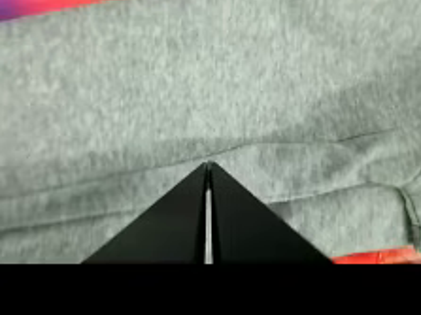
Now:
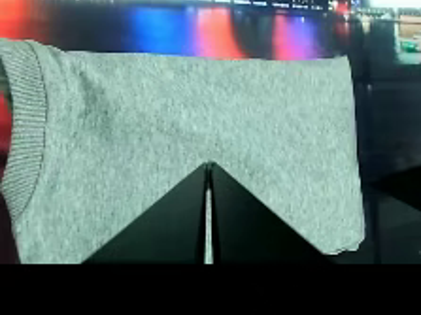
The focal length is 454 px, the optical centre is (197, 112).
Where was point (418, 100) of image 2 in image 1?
out of view
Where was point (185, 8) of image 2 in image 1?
out of view
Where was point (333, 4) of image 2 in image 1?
out of view
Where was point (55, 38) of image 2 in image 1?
out of view
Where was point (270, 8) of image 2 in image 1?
out of view
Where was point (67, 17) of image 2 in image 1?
out of view
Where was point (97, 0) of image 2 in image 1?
out of view
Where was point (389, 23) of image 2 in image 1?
out of view
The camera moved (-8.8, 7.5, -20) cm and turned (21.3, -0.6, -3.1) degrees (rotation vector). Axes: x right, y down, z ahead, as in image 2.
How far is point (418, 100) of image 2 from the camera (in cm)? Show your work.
Same point in image 1: out of view, so can't triangulate
Depth: about 48.4 cm
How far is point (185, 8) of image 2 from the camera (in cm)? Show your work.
Same point in image 1: out of view, so can't triangulate
Depth: about 38.7 cm
